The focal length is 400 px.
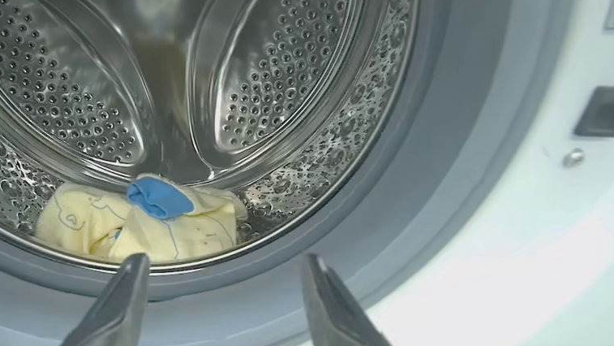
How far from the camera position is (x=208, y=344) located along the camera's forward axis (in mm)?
211

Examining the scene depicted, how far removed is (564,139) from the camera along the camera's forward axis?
0.187m

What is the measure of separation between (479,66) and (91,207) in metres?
0.302

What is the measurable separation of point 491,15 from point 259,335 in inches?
6.97

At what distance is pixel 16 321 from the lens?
18.0 centimetres

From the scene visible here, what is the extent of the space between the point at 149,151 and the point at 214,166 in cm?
8.7

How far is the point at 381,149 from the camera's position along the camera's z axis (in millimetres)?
205

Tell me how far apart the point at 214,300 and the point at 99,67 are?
344 mm

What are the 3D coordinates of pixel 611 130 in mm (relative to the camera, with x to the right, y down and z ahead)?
(124, -17, 189)

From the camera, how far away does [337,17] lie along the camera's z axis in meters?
0.462

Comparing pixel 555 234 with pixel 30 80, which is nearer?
pixel 555 234

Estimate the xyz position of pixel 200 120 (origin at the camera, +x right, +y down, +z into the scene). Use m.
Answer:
(-0.132, -0.066, 0.491)

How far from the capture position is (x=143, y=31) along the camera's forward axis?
1.404 feet

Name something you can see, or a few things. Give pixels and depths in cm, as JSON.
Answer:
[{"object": "uncovered steel drum", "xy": [47, 88], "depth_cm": 42.6}, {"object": "grey gasket", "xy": [436, 192], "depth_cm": 18.6}]

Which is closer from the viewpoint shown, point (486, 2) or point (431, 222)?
point (486, 2)

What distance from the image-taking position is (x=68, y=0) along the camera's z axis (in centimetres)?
39.9

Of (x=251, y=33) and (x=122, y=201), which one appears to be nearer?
(x=122, y=201)

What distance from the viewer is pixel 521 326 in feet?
0.751
